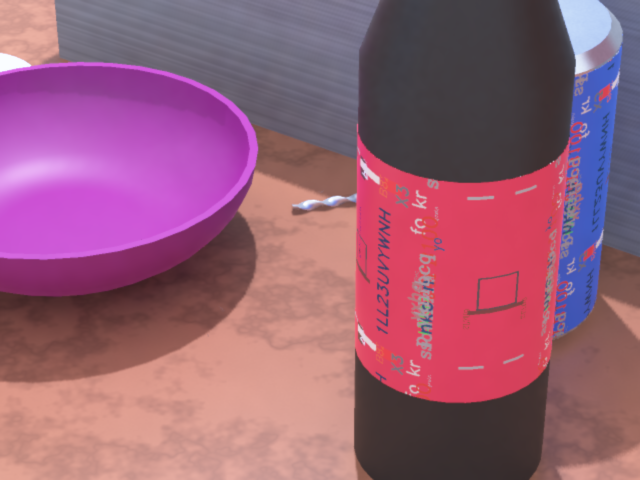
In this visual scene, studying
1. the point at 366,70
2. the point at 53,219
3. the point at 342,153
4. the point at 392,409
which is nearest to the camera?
the point at 366,70

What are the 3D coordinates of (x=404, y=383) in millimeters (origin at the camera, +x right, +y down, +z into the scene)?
(25, 42, 525)

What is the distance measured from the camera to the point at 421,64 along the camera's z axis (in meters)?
0.471

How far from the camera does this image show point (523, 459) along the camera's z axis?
0.547 metres

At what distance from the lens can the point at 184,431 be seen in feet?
1.887

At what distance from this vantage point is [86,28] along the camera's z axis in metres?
0.776

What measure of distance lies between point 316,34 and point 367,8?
29 millimetres

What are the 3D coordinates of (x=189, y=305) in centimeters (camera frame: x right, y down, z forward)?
(-4.6, 2.3, 63.4)

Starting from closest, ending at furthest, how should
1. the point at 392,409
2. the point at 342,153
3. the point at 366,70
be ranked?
the point at 366,70 < the point at 392,409 < the point at 342,153

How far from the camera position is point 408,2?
47.1 centimetres

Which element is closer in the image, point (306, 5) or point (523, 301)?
point (523, 301)

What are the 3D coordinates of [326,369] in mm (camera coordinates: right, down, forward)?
(2, 44, 603)

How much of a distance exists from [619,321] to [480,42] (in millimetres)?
190

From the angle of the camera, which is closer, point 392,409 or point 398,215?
point 398,215

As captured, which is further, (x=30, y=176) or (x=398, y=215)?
(x=30, y=176)

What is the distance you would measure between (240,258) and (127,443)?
11.1 cm

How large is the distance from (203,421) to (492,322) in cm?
11.7

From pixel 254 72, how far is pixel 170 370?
6.76 inches

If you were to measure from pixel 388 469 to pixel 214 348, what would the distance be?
0.093m

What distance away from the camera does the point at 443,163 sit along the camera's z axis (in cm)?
48.0

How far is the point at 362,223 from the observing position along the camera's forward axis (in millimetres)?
514

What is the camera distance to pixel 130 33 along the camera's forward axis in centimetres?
76.2

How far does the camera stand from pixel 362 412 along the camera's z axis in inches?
21.60
